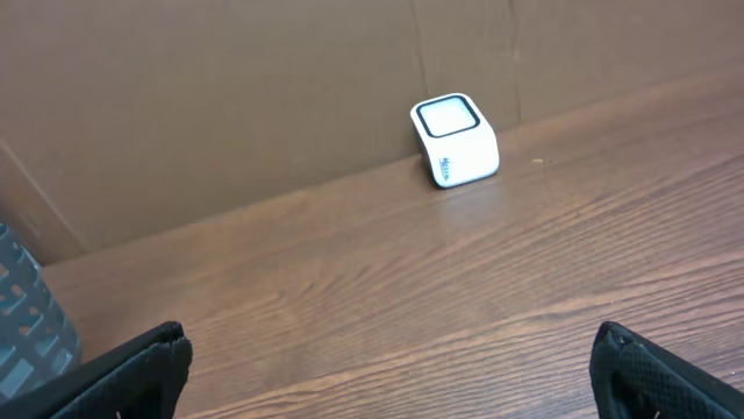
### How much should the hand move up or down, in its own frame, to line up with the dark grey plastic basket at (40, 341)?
It's 154 millimetres down.

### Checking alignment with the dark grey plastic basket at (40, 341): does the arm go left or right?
Hmm, left.

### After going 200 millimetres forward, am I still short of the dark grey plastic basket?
No.

